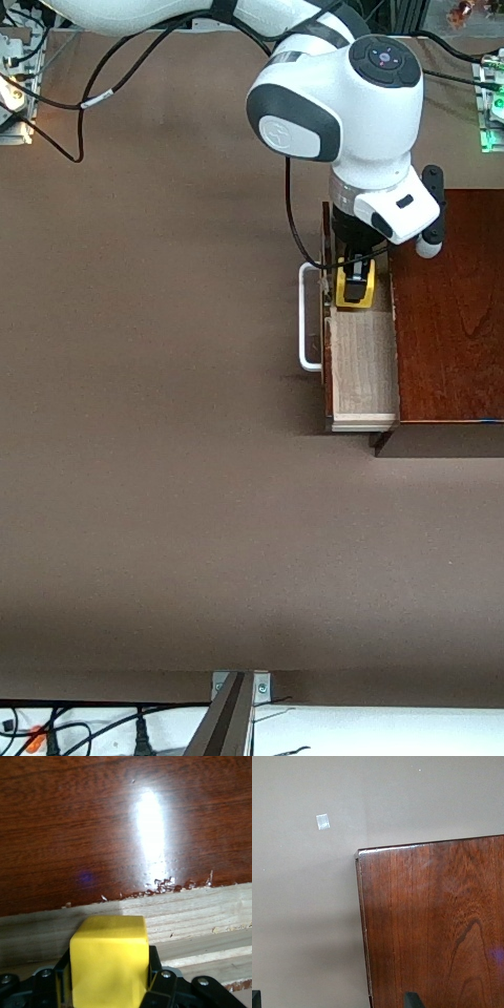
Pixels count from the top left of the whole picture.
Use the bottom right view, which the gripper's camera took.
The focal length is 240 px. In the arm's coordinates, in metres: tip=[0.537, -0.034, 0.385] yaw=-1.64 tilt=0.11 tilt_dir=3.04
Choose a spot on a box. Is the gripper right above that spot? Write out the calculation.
Box: at (452, 941)
Spot straight below the gripper: (344, 899)
Gap right in the image ≈ 0.160 m
Gap up in the image ≈ -0.030 m
Image right, in the arm's axes = (cos(yaw), sin(yaw)) = (cos(-1.64), sin(-1.64)) = (-0.069, -0.998)
Image up, in the arm's axes = (-sin(yaw), cos(yaw)) = (0.998, -0.069)
Move = gap right · image right + gap up · image up = 0.160 · (-0.069, -0.998) + (-0.030) · (0.998, -0.069) = (-0.041, -0.158) m
New position = tip + move = (0.537, -0.034) + (-0.041, -0.158) = (0.496, -0.192) m
Length of the move = √((-0.041)² + (-0.158)²) = 0.163 m
Lined up (within 0.02 m)? 0.163 ≥ 0.02, so no
